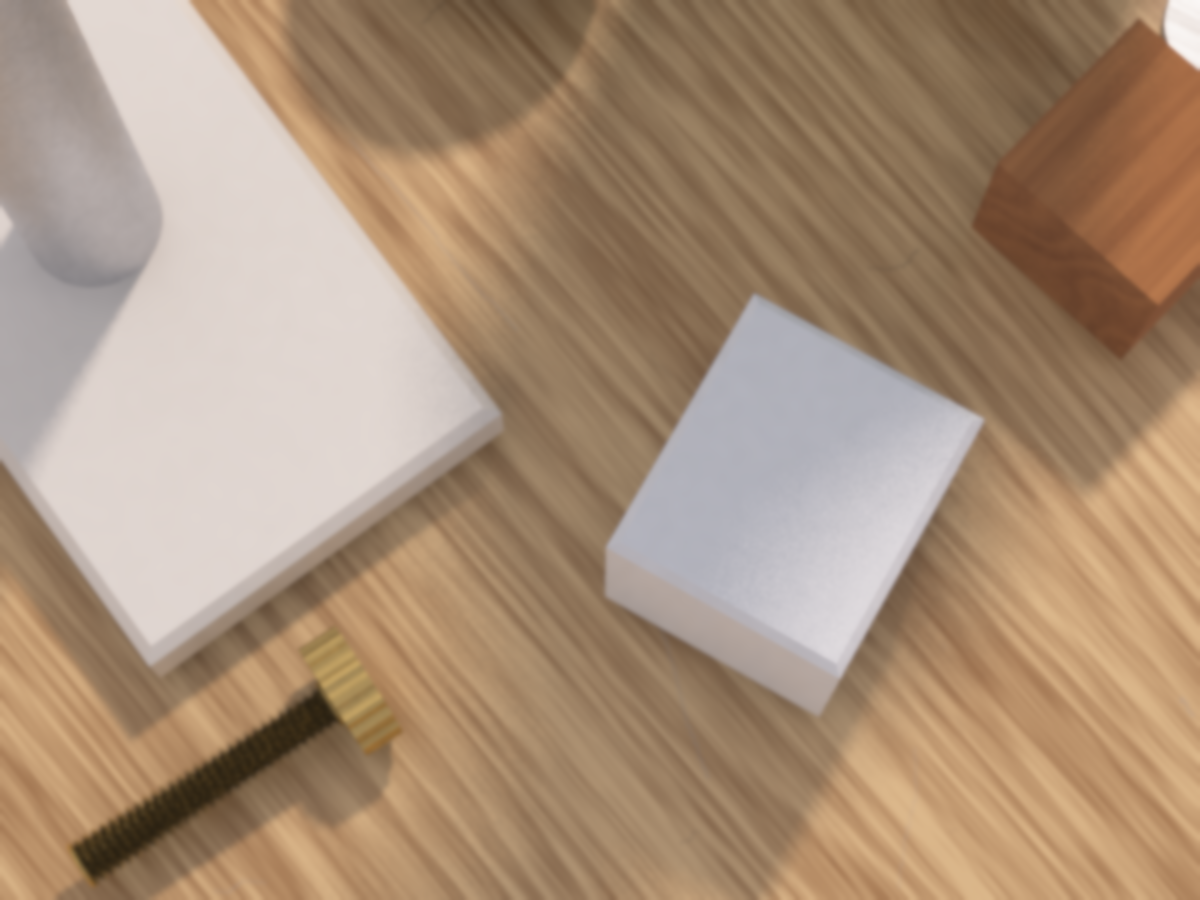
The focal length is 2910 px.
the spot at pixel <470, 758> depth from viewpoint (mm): 445
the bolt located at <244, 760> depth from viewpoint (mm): 433
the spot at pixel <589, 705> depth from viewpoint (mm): 447
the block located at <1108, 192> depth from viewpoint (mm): 433
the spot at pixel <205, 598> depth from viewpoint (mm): 436
